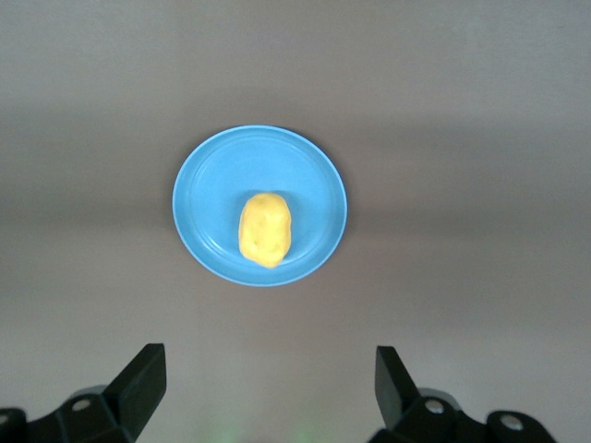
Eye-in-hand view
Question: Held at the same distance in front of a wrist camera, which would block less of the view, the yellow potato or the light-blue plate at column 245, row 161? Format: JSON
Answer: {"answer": "the yellow potato"}

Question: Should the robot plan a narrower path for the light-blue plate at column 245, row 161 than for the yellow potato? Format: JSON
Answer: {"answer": "no"}

